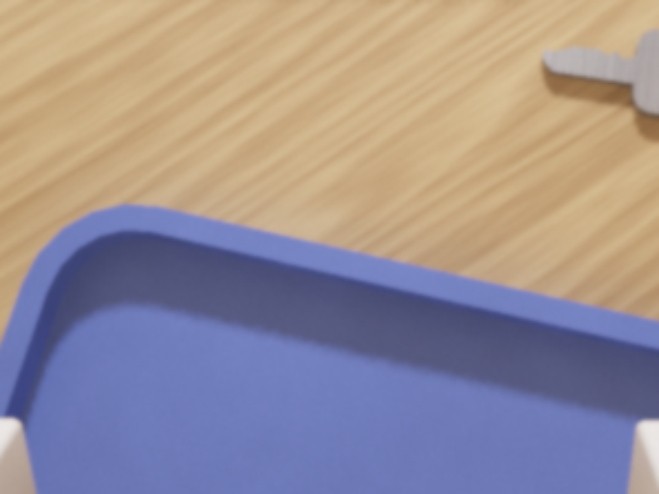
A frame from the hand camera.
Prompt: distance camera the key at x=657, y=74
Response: Around 21.6 centimeters

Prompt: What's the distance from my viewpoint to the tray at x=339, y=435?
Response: Around 20.2 centimeters

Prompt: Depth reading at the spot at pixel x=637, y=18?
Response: Around 22.4 centimeters

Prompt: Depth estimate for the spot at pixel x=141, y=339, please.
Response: Around 21.1 centimeters

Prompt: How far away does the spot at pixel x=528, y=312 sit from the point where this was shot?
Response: Around 19.7 centimeters

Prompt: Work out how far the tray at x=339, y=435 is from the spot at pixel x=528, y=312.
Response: Around 5.1 centimeters

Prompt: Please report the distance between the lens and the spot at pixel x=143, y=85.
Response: Around 23.0 centimeters

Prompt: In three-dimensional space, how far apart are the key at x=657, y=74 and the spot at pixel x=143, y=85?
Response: Around 13.1 centimeters

